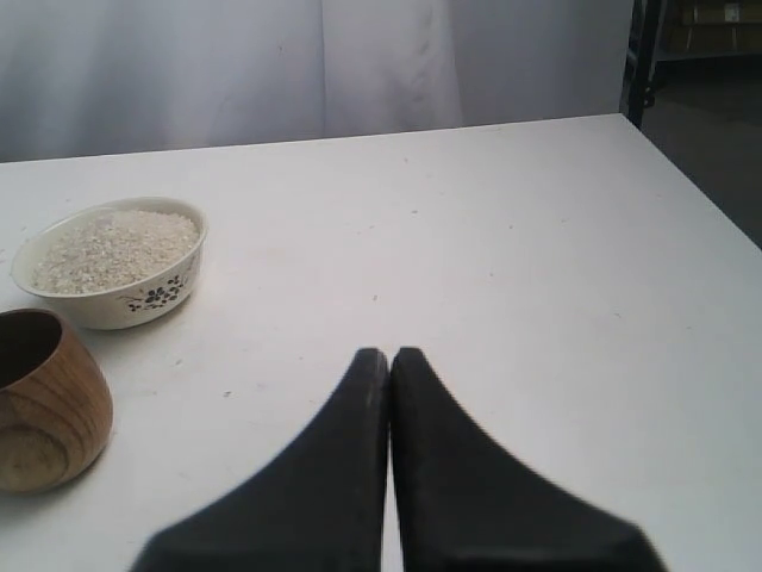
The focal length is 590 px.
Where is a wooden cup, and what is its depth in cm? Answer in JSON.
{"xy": [48, 406], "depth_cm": 28.1}
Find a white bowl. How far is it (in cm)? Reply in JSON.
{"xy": [113, 292], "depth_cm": 36.8}
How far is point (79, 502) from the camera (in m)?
0.30
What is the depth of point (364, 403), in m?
0.10
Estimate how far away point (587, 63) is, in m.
0.81
